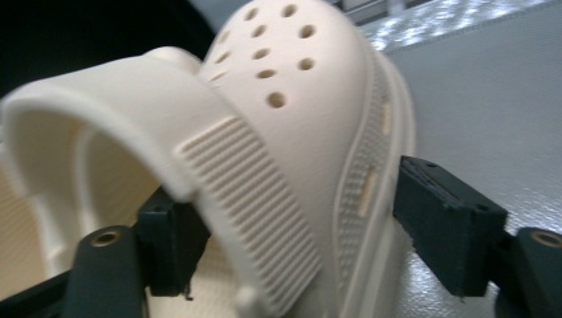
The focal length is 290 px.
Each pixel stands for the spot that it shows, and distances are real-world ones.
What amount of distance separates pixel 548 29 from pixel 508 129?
2.35 inches

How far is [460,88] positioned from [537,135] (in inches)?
1.61

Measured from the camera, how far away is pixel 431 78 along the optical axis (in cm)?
15.7

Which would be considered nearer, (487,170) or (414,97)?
(487,170)

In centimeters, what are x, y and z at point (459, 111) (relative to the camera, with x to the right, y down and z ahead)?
(8.7, -2.3, 14.0)

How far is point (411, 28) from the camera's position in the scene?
0.585 feet

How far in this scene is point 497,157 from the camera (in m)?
0.121

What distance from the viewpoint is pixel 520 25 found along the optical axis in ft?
0.481

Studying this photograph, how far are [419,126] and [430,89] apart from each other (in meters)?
0.024

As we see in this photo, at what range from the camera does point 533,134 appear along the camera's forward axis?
11.9 cm

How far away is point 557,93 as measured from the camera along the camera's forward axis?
123mm

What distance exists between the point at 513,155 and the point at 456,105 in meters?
0.036

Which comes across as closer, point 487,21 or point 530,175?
point 530,175

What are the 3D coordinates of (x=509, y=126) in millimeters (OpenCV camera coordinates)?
(100, -14, 125)

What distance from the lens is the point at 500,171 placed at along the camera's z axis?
11.8 cm

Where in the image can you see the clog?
(285, 133)

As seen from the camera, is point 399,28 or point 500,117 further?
point 399,28

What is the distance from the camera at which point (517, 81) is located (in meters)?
0.133
